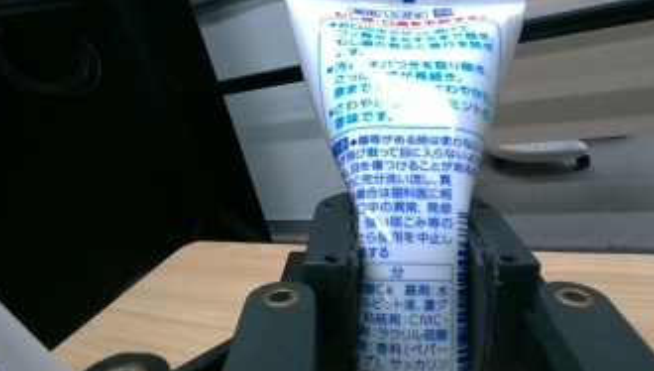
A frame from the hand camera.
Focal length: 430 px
(1) Guess how far point column 50, row 76 is from the lens. (in metres) Digits only.
Solution: 1.27
(2) Guess how far point column 431, row 328 is from the lens. (in metres) Digits only.
Solution: 0.08
(3) Guess how far point column 520, row 314 is from the lens. (in metres) Digits only.
Solution: 0.07
(4) Guess how far point column 201, row 153 is from the lens. (in metres) Digits only.
Solution: 1.46
